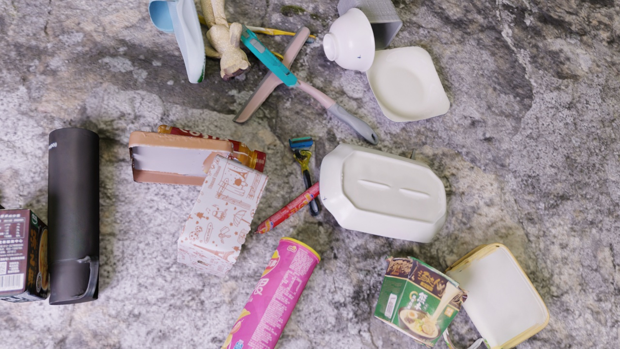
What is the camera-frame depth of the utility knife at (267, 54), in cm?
80.2
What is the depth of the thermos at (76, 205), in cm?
62.6
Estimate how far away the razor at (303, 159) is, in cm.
77.5
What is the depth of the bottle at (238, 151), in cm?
72.2
